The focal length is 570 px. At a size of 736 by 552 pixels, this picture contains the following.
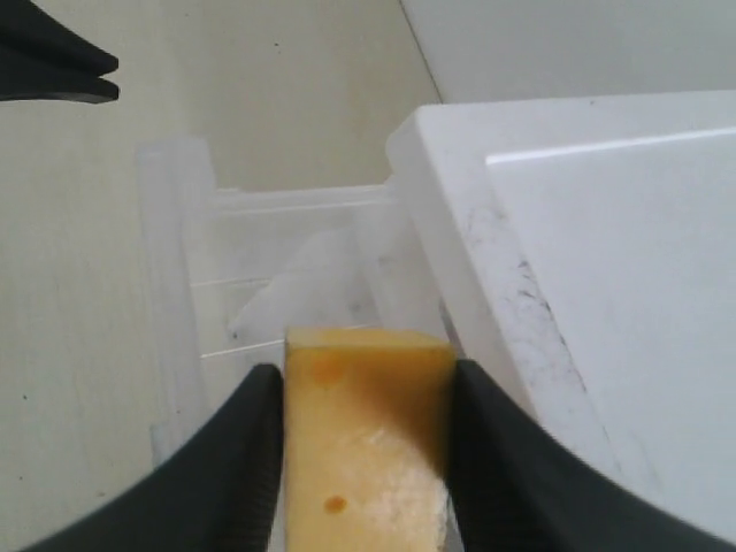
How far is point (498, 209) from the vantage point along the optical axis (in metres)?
0.168

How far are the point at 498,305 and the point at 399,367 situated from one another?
0.057 m

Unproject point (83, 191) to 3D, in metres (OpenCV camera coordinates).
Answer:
(-0.176, -0.037, 0.357)

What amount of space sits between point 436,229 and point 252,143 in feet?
0.950

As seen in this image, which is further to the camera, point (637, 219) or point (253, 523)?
point (637, 219)

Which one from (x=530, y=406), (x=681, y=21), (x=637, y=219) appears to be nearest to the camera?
(x=530, y=406)

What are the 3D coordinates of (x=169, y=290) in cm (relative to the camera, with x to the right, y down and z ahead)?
(-12.2, 2.5, 35.5)

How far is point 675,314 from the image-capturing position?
185mm

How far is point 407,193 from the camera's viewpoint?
0.173 meters

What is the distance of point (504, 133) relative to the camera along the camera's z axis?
18.0cm

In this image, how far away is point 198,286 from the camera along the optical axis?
1.192 feet

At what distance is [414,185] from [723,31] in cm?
26.4

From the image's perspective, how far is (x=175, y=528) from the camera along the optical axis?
64 mm

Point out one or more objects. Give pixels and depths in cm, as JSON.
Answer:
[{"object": "open drawer", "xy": [288, 276], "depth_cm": 38.7}, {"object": "sponge", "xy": [365, 449], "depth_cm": 10.7}]

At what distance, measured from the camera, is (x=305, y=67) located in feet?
1.569

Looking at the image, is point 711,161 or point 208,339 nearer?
point 711,161

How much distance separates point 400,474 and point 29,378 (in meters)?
0.271

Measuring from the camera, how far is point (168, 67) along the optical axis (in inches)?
16.59
